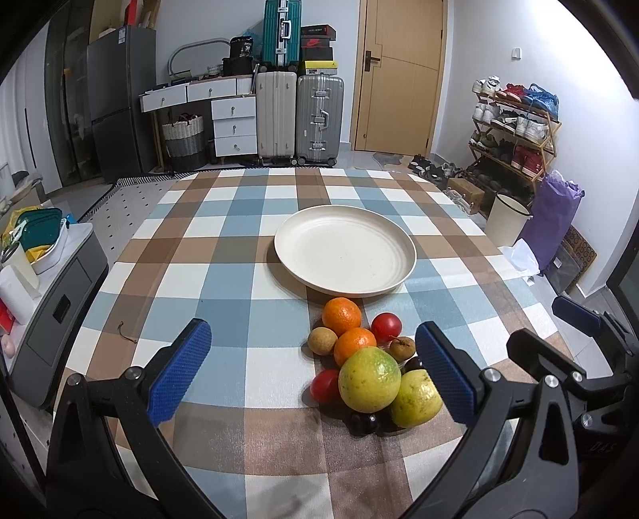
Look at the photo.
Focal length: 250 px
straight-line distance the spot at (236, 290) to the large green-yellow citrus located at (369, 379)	22.2 centimeters
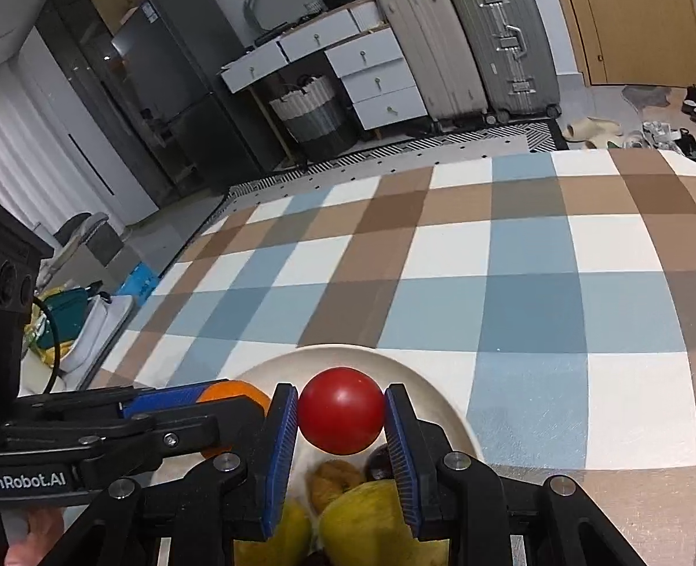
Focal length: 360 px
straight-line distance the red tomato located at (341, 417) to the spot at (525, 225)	22.0 centimeters
